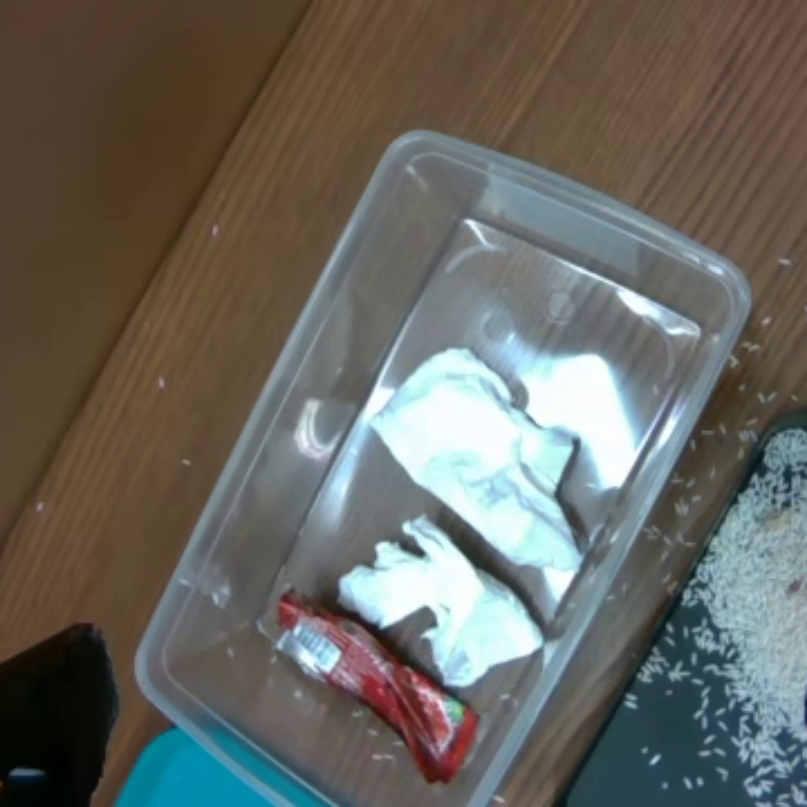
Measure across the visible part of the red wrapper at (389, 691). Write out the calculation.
Physical span ≈ 13.7 cm
Endpoints: (282, 596), (463, 757)
Span in pixels = √((463 − 282)² + (757 − 596)²) = 242 px
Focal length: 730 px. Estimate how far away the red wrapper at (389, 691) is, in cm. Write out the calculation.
Distance from the camera = focal length × physical span / span in pixels = 730 × 13.7 / 242 = 41.3 cm
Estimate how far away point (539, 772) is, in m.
0.41
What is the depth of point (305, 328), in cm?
35.8
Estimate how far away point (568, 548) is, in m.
0.38
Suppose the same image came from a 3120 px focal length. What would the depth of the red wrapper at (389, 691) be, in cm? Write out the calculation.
Distance from the camera = focal length × physical span / span in pixels = 3120 × 13.7 / 242 = 176.6 cm
